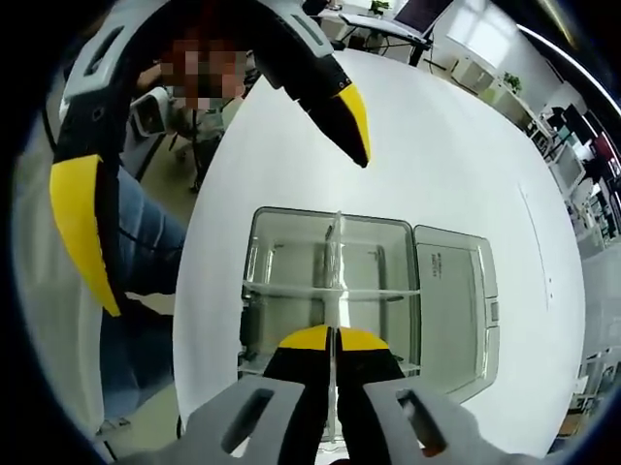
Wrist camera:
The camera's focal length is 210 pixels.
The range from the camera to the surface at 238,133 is 8.7 in.
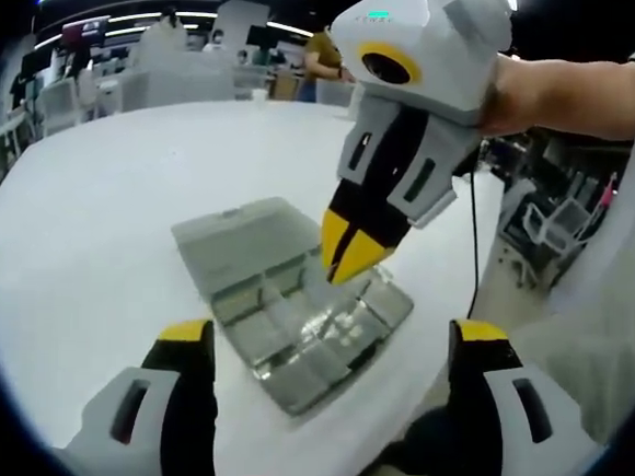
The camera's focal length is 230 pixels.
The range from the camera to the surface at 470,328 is 3.7 in.
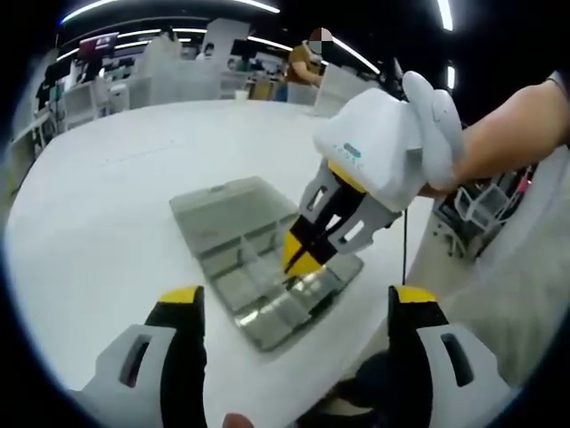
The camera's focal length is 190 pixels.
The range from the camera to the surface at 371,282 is 10.3 in.
